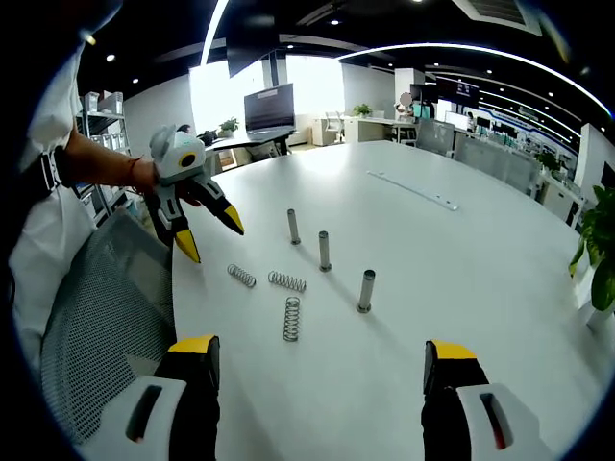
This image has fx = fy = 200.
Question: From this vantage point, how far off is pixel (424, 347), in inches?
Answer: about 7.0 inches

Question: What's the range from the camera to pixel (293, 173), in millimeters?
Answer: about 629 millimeters

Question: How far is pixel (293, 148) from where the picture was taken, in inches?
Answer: about 168.2 inches

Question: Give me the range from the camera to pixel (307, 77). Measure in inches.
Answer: about 139.3 inches

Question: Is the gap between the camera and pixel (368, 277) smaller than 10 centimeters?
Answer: no

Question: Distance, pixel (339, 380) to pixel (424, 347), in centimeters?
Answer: about 9.7 centimeters

